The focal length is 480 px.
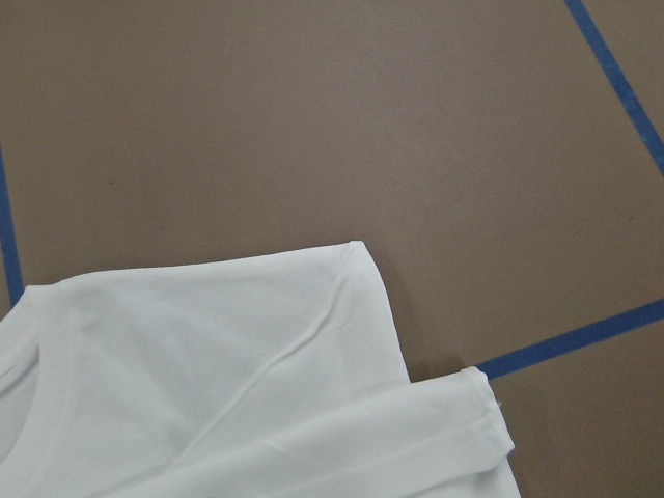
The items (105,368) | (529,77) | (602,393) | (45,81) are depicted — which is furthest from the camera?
(45,81)

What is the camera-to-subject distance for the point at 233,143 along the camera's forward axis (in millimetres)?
308

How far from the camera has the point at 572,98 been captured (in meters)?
0.294

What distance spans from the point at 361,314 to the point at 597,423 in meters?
0.134

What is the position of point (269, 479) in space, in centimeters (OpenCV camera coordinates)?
(-3.4, 12.2, 25.2)

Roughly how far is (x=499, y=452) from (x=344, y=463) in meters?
0.079

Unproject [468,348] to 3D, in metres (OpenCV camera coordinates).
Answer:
(0.074, 0.055, 0.263)

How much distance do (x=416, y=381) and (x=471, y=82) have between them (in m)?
0.187

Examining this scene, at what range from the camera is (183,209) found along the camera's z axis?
11.82 inches

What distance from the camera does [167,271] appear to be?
29.0 cm

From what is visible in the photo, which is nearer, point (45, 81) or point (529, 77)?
point (529, 77)

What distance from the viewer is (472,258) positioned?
0.275 m

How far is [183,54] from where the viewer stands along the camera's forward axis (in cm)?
32.9

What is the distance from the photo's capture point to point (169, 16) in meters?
0.338

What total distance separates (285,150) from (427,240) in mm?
105

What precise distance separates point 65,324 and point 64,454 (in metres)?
0.074

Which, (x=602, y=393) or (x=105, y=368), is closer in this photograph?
(x=602, y=393)

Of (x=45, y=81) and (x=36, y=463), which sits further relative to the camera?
(x=45, y=81)

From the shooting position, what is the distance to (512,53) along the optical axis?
30.5cm

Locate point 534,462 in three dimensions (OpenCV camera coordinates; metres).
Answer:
(0.104, 0.111, 0.246)

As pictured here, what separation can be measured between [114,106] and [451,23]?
23.2cm

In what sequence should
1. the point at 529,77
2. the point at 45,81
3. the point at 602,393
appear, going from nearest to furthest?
the point at 602,393 < the point at 529,77 < the point at 45,81

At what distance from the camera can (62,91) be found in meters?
0.331
